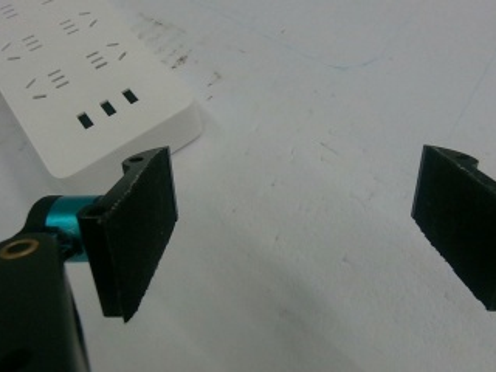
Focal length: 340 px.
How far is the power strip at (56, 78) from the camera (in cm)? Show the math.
Real size ≈ 8.3 cm
Edges: (11, 106), (130, 34)
Size in the image = √((130 − 11)² + (106 − 34)²) = 139 px
Depth = focal length × real size ÷ size in the image = 340 × 8.3 ÷ 139 = 20.3 cm
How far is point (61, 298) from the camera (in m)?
0.057
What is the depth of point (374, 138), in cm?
21.6
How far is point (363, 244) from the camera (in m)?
0.183
